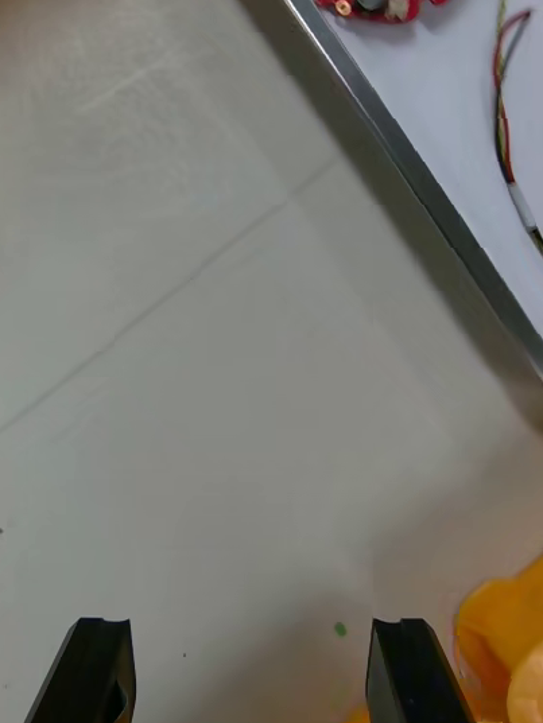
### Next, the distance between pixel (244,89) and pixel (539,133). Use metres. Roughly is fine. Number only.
0.16

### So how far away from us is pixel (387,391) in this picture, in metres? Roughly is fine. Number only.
0.28

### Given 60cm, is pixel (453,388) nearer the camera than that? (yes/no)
Yes

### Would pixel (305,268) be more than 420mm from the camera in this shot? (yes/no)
No

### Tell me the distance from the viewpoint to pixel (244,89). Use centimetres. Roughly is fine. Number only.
27

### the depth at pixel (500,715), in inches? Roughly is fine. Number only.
9

